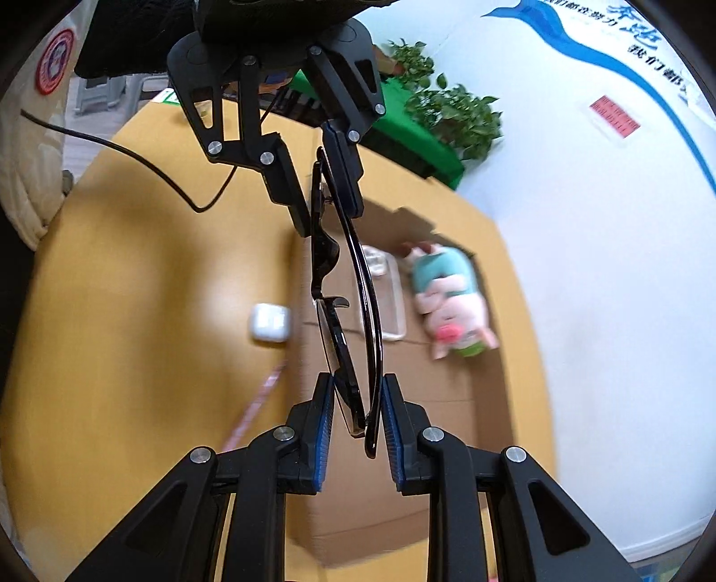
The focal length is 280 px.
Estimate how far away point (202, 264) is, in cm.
28.5
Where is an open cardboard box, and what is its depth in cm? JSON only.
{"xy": [448, 403], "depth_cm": 39.2}
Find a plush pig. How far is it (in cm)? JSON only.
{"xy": [448, 305], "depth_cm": 39.1}
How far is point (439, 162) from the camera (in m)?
1.02
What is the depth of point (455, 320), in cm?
38.5
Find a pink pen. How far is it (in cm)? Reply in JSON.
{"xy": [255, 403], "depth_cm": 25.6}
